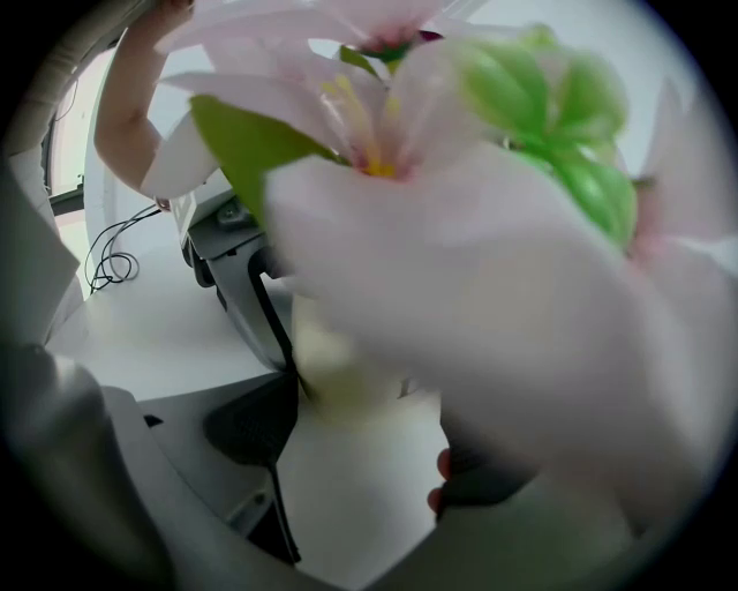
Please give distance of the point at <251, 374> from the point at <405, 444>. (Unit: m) about 0.121 m
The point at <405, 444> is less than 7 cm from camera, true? no
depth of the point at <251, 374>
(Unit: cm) about 11.0 cm
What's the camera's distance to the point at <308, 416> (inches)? about 3.9 in
